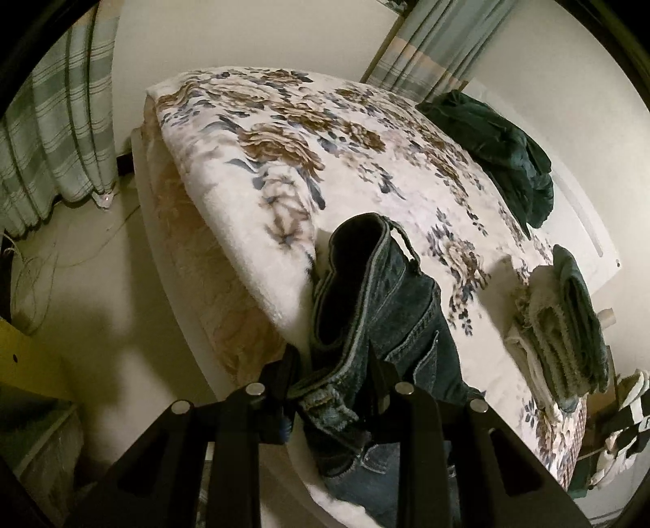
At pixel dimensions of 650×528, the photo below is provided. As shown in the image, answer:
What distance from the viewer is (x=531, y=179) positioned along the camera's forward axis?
0.83m

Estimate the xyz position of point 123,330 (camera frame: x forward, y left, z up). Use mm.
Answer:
(558, 599, -159)

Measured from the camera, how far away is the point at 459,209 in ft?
1.77

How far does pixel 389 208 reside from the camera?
40.8cm

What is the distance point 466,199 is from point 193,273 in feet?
2.20

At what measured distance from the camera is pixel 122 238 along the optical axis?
26.86 inches

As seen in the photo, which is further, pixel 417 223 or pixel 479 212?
pixel 479 212

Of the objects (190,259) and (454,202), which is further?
(454,202)

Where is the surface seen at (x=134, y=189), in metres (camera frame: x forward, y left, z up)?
(0.784, 0.802, 0.366)

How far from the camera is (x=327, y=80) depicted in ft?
2.31

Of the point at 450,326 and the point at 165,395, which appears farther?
the point at 165,395

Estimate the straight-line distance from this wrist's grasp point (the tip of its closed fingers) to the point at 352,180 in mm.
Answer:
345

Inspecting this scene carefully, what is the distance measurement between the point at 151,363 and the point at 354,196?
678mm

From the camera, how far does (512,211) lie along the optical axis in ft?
2.74

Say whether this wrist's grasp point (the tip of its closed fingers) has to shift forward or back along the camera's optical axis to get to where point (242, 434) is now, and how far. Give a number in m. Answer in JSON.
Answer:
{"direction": "back", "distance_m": 0.077}

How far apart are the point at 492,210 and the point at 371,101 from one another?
562 millimetres

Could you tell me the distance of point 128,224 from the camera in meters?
0.71

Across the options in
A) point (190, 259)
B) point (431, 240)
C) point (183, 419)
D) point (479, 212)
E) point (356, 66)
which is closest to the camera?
point (183, 419)

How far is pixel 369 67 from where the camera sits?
1.08 m

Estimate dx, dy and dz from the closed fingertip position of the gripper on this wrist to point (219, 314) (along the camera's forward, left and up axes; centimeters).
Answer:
(12.8, 11.6, -0.7)

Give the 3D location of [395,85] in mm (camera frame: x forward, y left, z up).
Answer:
(1191, -436, 1191)

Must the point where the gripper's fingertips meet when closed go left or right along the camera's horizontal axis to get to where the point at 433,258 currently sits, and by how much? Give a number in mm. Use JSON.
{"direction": "right", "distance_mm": 178}

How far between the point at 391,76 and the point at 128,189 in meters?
1.52

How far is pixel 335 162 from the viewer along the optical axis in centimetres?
41.0

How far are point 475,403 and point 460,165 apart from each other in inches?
36.89

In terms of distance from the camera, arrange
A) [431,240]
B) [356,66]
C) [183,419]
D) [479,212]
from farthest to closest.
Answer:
1. [356,66]
2. [479,212]
3. [431,240]
4. [183,419]

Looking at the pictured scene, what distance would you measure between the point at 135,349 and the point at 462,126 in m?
1.58
